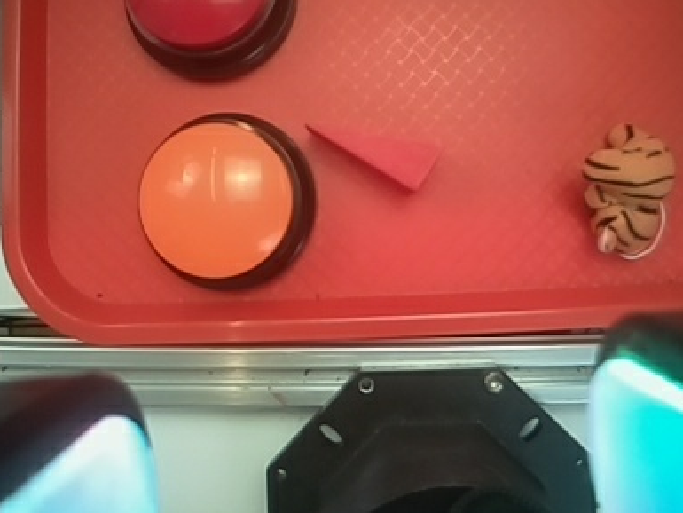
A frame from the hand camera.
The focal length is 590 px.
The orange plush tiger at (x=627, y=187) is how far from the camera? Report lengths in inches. about 9.9 in
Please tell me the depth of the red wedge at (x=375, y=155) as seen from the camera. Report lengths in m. about 0.274 m
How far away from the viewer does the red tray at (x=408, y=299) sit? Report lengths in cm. about 29.8 cm
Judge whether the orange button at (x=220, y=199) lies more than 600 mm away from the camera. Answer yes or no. no
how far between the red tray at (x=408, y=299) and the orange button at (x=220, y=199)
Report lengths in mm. about 105 mm
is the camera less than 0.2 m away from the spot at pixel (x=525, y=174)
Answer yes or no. no
